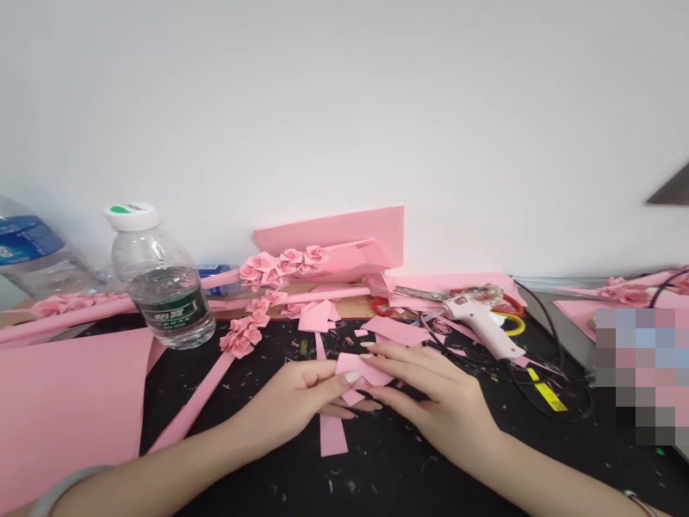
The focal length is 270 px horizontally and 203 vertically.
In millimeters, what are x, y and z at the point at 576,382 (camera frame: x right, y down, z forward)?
(256, 183, 317)

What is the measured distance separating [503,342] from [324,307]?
0.741ft

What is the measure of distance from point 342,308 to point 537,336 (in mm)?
272

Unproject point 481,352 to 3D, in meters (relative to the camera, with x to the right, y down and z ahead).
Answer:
(0.174, 0.160, 0.357)

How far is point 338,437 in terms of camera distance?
0.251m

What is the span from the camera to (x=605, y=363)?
361mm

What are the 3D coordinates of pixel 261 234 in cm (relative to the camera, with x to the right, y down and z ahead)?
(-11.1, -4.3, 35.9)

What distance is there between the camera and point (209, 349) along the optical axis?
1.065 ft

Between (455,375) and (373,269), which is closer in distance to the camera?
(455,375)

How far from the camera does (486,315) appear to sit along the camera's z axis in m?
0.365

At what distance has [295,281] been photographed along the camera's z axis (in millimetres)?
444

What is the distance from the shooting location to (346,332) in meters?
0.362

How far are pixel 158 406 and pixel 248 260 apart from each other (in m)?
0.213

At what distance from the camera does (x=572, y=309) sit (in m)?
0.421

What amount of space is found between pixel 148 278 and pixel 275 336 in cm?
17.3

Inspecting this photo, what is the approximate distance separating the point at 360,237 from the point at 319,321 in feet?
0.542

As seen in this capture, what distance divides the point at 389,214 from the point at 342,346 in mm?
239

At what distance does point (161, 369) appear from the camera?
0.969ft

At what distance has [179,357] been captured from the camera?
1.016 ft
